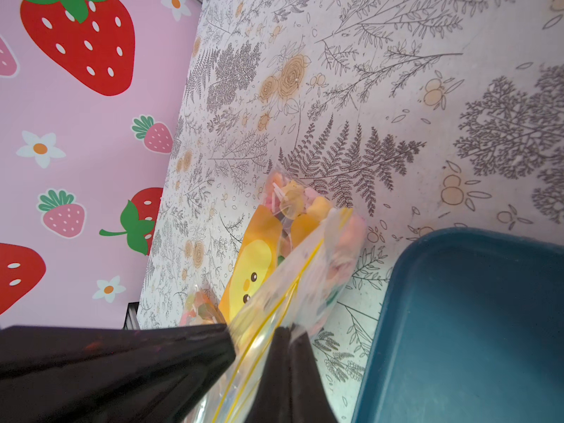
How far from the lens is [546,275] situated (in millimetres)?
98

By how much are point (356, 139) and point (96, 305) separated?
690 millimetres

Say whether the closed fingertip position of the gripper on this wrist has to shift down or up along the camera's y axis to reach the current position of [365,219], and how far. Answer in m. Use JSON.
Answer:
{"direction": "up", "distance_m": 0.044}

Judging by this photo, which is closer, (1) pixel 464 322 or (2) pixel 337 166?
(1) pixel 464 322

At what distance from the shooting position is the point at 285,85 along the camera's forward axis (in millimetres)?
259

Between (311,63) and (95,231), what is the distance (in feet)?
1.88

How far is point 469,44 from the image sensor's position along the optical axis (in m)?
0.13

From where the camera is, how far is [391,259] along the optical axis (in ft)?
0.50

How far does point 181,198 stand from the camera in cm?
45.2

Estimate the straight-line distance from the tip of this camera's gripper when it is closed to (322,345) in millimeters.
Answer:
103

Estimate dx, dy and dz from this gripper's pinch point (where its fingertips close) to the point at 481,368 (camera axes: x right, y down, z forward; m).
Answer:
(0.091, 0.021, 0.015)

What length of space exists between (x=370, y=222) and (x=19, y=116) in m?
0.62

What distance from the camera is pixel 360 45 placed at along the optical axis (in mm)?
190

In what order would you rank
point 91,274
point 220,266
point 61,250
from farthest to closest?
point 91,274 > point 61,250 > point 220,266

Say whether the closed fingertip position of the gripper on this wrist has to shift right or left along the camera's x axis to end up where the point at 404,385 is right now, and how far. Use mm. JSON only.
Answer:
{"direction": "right", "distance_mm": 67}

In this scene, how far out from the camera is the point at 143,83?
53.4cm

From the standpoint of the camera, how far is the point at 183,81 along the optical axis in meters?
0.58

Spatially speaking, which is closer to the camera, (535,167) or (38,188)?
(535,167)

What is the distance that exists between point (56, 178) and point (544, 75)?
686 millimetres

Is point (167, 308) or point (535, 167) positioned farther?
point (167, 308)

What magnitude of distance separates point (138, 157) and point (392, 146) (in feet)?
1.90

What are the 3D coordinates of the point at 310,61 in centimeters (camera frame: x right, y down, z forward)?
(2.9, -13.9, 23.3)

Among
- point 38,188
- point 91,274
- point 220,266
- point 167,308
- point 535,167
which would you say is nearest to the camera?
point 535,167

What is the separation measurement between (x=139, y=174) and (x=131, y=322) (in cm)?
33.5

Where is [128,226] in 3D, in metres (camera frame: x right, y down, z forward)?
(-0.368, 0.033, 0.584)

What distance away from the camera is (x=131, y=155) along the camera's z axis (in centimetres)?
55.2

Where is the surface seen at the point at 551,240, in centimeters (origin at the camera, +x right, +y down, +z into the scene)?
(12.0, 1.2, 10.1)
